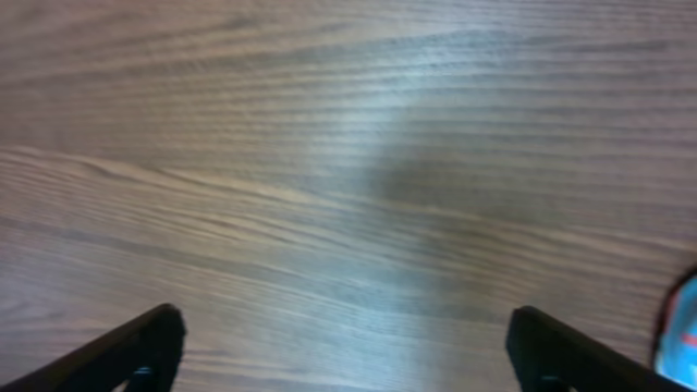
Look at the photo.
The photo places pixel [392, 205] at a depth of 26.1 centimetres.
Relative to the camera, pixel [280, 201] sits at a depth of 27.9 centimetres.
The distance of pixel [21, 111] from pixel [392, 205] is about 33.8 centimetres.
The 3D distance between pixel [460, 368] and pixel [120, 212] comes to 31.8 centimetres.
